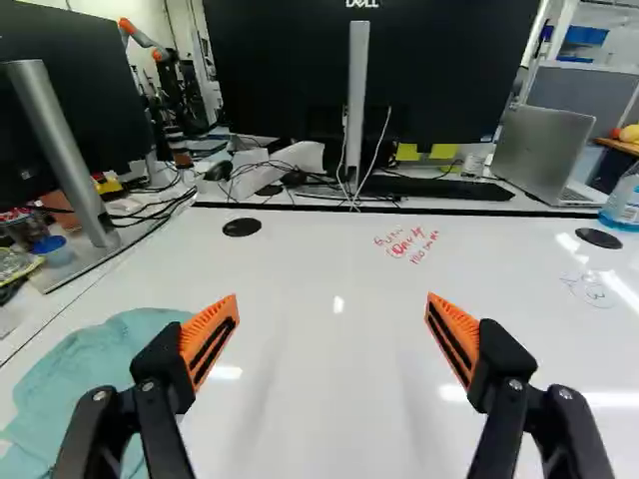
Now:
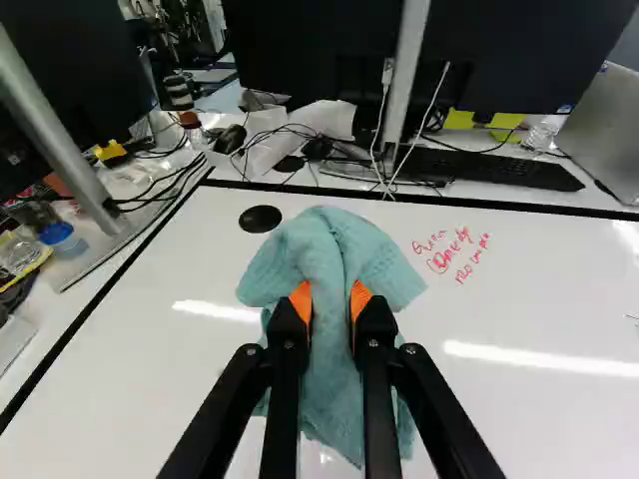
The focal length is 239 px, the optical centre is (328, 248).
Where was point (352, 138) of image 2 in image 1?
[324, 171]
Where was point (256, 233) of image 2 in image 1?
[237, 236]
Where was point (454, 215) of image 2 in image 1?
[409, 219]
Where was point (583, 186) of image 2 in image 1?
[514, 195]
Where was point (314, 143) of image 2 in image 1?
[291, 173]
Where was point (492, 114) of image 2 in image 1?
[431, 145]
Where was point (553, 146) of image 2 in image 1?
[488, 172]
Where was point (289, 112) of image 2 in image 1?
[270, 153]
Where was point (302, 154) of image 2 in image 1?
[280, 182]
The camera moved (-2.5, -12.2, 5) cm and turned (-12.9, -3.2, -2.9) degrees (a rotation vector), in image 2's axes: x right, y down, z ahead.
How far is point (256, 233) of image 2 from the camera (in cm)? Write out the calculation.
In image 1: (237, 236)
Lens distortion: small
With the camera's turn undone = (237, 236) rotated by (12.9, 3.2, 2.9) degrees = (251, 177)
Parallax in y = 177 − 233 = -56 px
Pixels from centre = 177 − 248 = -71 px
Depth = (focal length × move down − pixels from centre × move ahead) ÷ parallax = (239 × (-12.2) − (-71) × 5) ÷ (-56) = (-2915.8 − (-355)) ÷ (-56) = -2560.8 ÷ (-56) = 45.7 cm
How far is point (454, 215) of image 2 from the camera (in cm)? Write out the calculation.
In image 1: (409, 219)
Lens distortion: small
With the camera's turn undone = (409, 219) rotated by (12.9, 3.2, 2.9) degrees = (432, 166)
Parallax in y = 166 − 215 = -49 px
Pixels from centre = 166 − 248 = -82 px
Depth = (focal length × move down − pixels from centre × move ahead) ÷ parallax = (239 × (-12.2) − (-82) × 5) ÷ (-49) = (-2915.8 − (-410)) ÷ (-49) = -2505.8 ÷ (-49) = 51.1 cm
